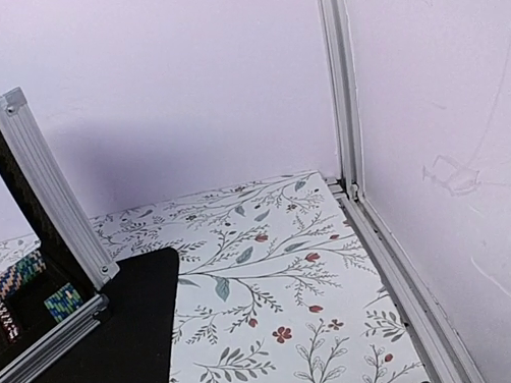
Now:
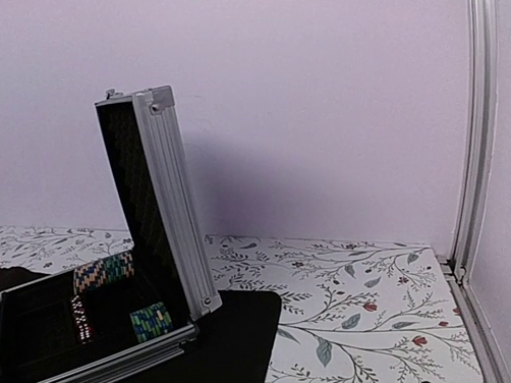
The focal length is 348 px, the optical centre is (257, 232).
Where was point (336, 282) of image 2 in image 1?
[227, 224]
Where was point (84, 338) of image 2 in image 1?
[14, 337]
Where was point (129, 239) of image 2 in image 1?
[37, 239]
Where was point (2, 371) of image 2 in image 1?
out of view
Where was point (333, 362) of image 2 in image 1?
[232, 295]
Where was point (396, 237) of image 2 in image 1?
[283, 170]
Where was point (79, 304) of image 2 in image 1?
[5, 309]
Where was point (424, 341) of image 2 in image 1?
[317, 256]
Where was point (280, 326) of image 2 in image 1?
[180, 276]
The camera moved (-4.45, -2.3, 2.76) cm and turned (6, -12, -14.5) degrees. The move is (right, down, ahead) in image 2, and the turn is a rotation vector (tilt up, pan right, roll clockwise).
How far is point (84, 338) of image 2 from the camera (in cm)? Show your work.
Same point in image 1: (14, 337)
Lens distortion: too large to triangulate
Estimated depth: about 31.2 cm
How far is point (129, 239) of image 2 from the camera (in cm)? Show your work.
Same point in image 1: (37, 239)
Lens distortion: too large to triangulate
Estimated depth: about 57.0 cm
